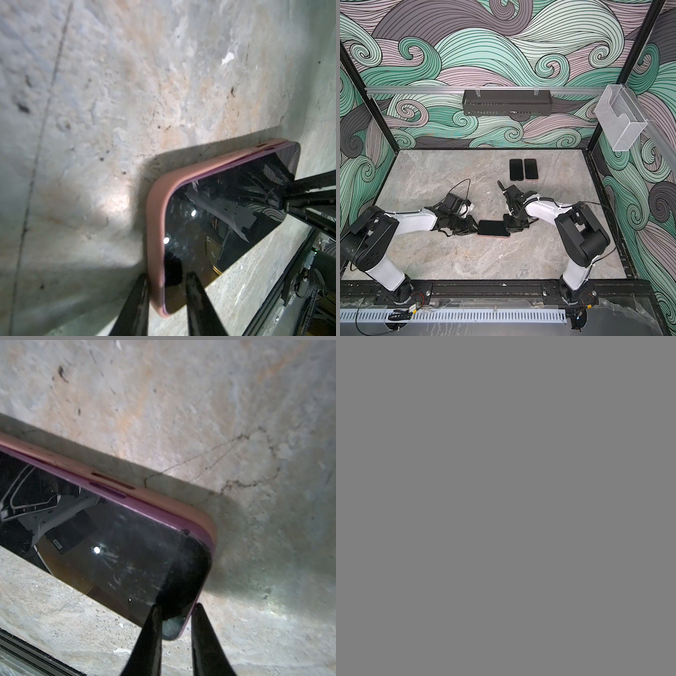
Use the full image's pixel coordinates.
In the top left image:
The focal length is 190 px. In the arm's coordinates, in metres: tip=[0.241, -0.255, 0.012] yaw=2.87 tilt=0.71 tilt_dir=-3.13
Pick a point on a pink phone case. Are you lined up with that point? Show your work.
Pink phone case: at (155, 232)
Spot straight below the gripper: (164, 282)
Gap right in the picture ≈ -0.006 m
Gap up in the picture ≈ 0.029 m
Picture right, in the arm's axes = (cos(yaw), sin(yaw)) = (cos(2.87), sin(2.87)) = (-0.963, 0.268)
Picture up, in the arm's axes = (-sin(yaw), cos(yaw)) = (-0.268, -0.963)
Move = gap right · picture right + gap up · picture up = -0.006 · (-0.963, 0.268) + 0.029 · (-0.268, -0.963) = (-0.002, -0.030) m
New position = tip + move = (0.241, -0.255) + (-0.002, -0.030) = (0.239, -0.285) m
Distance to move = √((-0.002)² + (-0.030)²) = 0.030 m
Lined up (within 0.02 m)? 0.030 ≥ 0.02, so no
